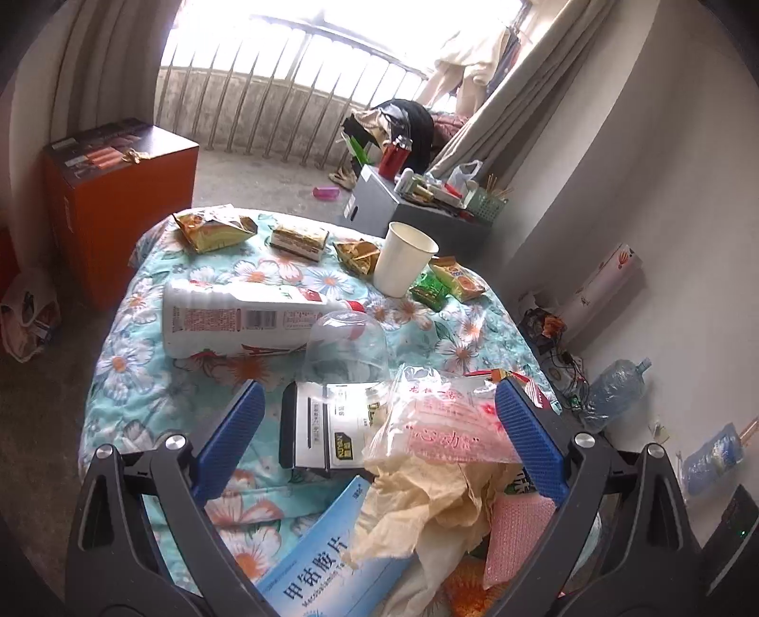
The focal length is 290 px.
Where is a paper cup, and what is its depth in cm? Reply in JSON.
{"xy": [407, 251], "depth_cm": 36.4}
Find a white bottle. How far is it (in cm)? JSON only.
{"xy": [233, 318], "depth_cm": 21.0}
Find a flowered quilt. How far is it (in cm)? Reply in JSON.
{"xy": [146, 395], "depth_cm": 17.2}
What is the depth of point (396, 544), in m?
0.12
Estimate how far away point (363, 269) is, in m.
0.40
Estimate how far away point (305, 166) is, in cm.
202.3
